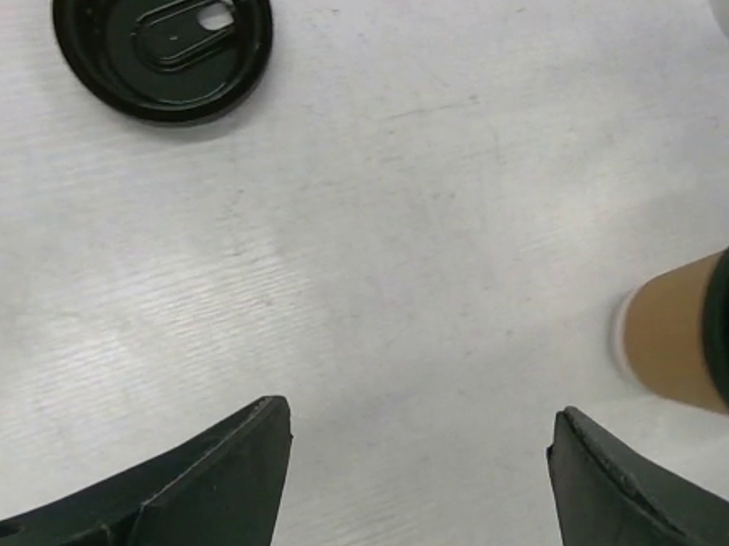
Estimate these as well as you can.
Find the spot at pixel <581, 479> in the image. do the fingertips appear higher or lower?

Higher

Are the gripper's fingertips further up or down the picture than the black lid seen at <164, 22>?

Down

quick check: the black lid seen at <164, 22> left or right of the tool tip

Left

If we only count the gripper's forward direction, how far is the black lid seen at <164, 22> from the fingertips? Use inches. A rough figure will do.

8 in

